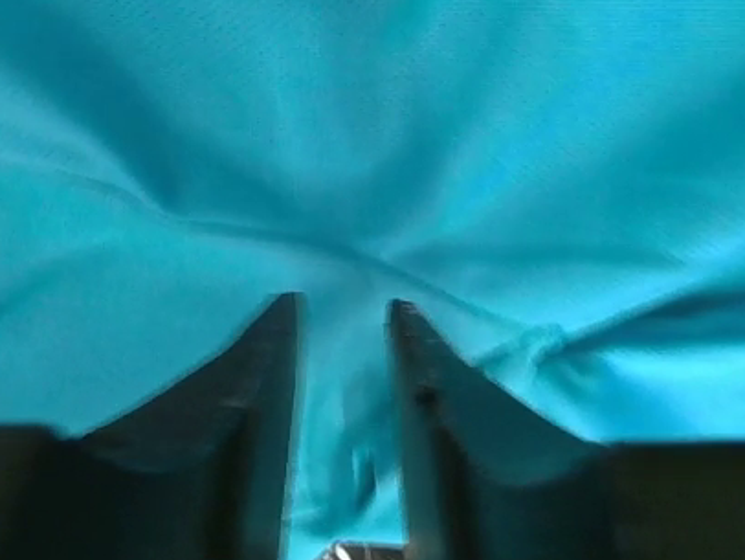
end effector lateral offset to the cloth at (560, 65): Right 48 mm
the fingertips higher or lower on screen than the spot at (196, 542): Higher
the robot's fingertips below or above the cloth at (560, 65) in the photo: Below
